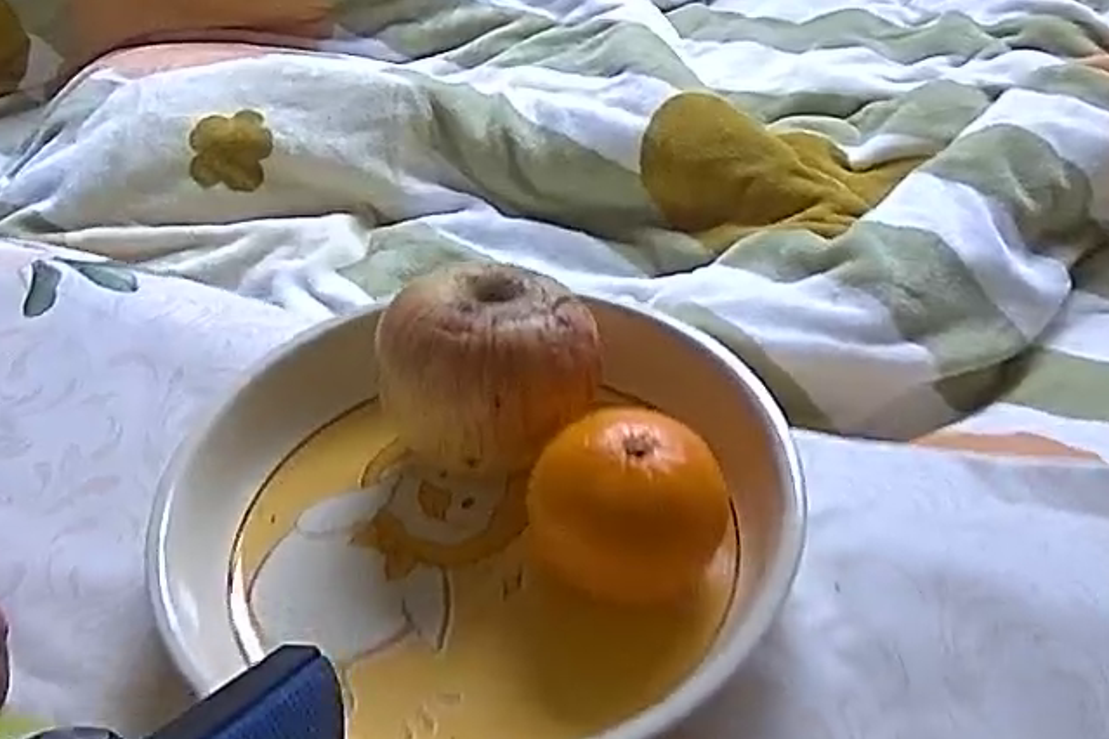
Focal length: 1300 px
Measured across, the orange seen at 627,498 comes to 2.2 inches.
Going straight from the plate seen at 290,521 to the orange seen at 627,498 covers 4.8 inches.
